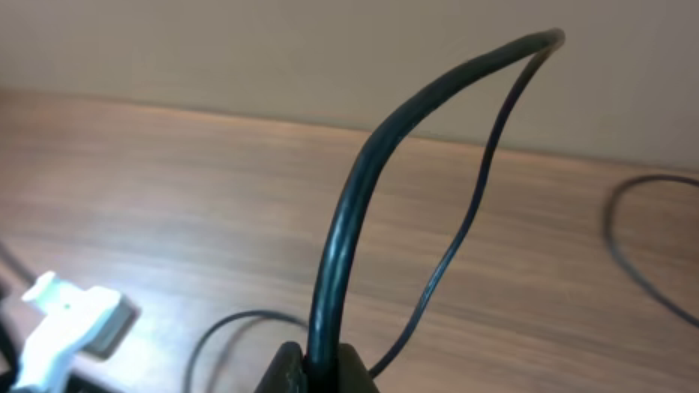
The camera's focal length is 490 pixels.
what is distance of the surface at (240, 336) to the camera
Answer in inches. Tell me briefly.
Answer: It's 19.9 inches away.
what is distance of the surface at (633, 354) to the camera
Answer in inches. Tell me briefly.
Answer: 18.3 inches from the camera.
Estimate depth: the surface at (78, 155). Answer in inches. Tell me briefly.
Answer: Roughly 27.0 inches.
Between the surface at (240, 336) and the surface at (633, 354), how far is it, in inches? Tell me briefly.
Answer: It comes to 14.9 inches.
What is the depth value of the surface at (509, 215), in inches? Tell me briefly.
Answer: Approximately 22.1 inches.
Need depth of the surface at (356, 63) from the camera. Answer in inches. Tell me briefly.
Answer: It's roughly 22.4 inches from the lens.
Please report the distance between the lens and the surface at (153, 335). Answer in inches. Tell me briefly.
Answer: 20.3 inches.
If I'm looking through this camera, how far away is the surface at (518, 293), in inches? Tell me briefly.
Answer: 20.0 inches from the camera.
